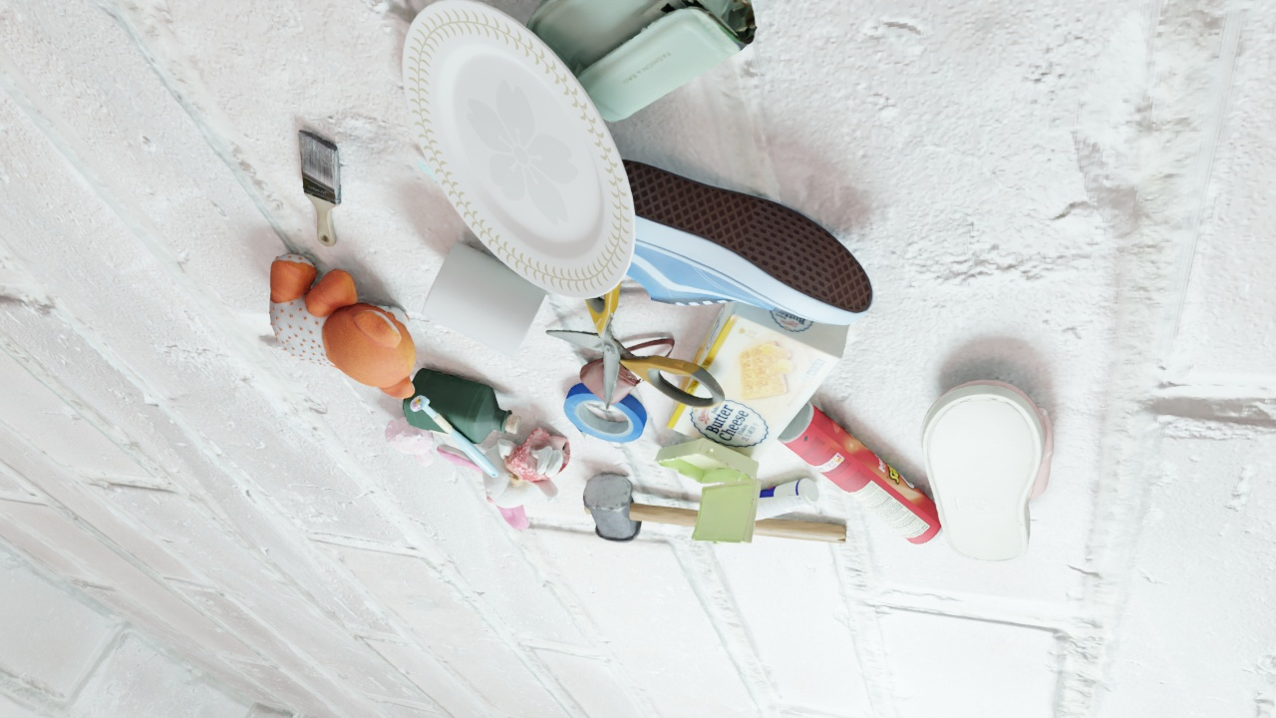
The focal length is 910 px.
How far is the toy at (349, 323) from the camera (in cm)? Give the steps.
Edges: (270, 291), (416, 354)
Physical size across the view ~ 17.2 cm
Apparent size = sqrt((416 - 270)**2 + (354 - 291)**2) = 159 px
Distance from the camera = focal length * physical size / apparent size = 910 * 17.2 / 159 = 98.4 cm
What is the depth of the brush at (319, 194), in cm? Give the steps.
Edges: (317, 134), (327, 246)
Physical size across the view ~ 10.8 cm
Apparent size = sqrt((327 - 317)**2 + (246 - 134)**2) = 112 px
Distance from the camera = focal length * physical size / apparent size = 910 * 10.8 / 112 = 87.8 cm
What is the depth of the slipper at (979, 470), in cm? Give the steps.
Edges: (987, 379), (987, 560)
Physical size across the view ~ 17.4 cm
Apparent size = 560 - 379 = 181 px
Distance from the camera = focal length * physical size / apparent size = 910 * 17.4 / 181 = 87.5 cm
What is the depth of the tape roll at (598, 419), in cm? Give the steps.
Edges: (563, 404), (646, 423)
Physical size across the view ~ 9.5 cm
Apparent size = sqrt((646 - 563)**2 + (423 - 404)**2) = 85 px
Distance from the camera = focal length * physical size / apparent size = 910 * 9.5 / 85 = 101.7 cm
